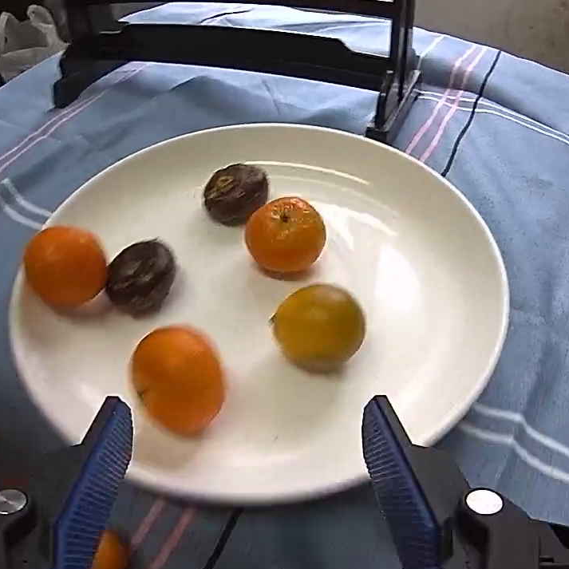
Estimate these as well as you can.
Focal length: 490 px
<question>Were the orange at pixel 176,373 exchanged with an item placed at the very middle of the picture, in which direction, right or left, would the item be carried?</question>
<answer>left</answer>
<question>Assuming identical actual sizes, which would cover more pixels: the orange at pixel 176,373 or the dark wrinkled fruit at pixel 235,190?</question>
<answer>the orange</answer>
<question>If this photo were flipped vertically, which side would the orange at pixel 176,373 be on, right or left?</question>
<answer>left</answer>
